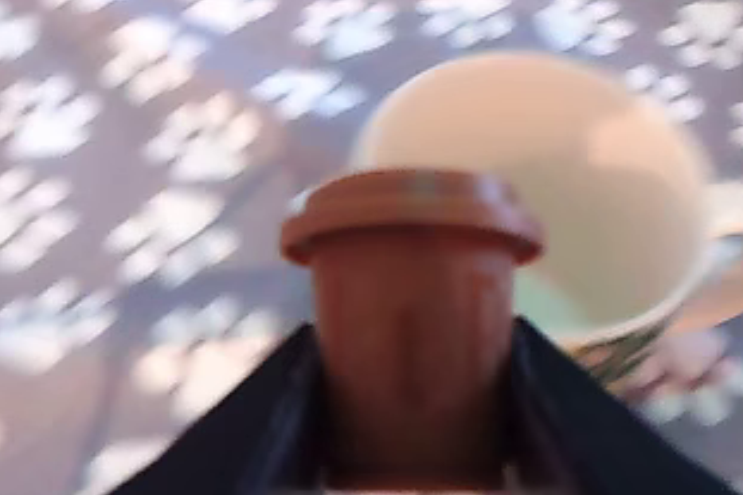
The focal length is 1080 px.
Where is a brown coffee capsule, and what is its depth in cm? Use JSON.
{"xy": [414, 252], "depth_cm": 11.1}
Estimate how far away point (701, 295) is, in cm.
28.3
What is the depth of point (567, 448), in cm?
9.6
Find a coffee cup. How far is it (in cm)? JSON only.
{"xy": [658, 252], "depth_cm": 26.5}
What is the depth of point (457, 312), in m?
0.112
